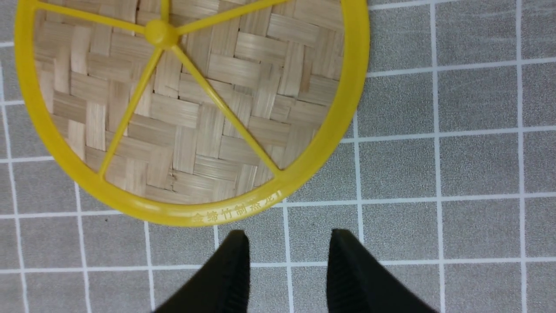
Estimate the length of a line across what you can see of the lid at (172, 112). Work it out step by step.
True size ≈ 20.2 cm
Endpoints: (29, 112), (353, 112)
Size in pixels = 353 - 29 = 324 px
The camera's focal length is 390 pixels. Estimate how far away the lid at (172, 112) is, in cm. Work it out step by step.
Depth = focal length × true size / size in pixels = 390 × 20.2 / 324 = 24.3 cm
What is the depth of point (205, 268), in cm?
9.1
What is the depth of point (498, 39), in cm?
22.9
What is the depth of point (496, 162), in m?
0.235
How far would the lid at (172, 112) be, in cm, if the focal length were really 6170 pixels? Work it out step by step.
Depth = focal length × true size / size in pixels = 6170 × 20.2 / 324 = 384.7 cm
